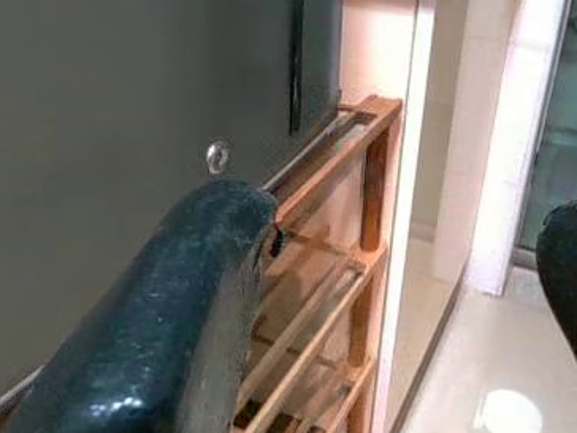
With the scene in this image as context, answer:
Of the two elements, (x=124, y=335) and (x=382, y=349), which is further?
(x=382, y=349)

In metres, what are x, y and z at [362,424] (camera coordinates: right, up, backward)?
(0.098, -0.270, -0.863)

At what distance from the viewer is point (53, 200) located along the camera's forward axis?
0.964 feet

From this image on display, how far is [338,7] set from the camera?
1.722 feet

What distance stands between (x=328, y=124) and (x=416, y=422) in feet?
2.07

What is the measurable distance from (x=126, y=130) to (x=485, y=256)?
3.321 feet

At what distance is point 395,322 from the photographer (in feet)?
2.64

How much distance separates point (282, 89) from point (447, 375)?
2.587 ft

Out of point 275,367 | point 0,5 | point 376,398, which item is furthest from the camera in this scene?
point 376,398

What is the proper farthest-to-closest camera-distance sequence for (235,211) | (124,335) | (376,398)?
(376,398), (235,211), (124,335)

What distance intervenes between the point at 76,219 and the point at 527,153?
94.4 cm

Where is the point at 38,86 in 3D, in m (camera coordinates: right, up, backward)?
(-0.101, 0.053, -0.270)

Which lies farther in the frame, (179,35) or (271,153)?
(271,153)

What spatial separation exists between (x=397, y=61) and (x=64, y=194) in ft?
1.34

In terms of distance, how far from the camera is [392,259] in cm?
74.2

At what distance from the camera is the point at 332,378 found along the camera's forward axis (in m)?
0.78

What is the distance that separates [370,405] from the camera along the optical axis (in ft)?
2.85

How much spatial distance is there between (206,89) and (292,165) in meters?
0.15

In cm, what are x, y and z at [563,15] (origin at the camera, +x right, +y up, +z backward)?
(44.4, 32.5, -97.3)

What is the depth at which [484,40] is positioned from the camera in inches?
33.02

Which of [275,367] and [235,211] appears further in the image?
[275,367]

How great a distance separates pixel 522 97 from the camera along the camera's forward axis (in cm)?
104.5

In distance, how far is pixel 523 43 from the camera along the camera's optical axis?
1002 millimetres
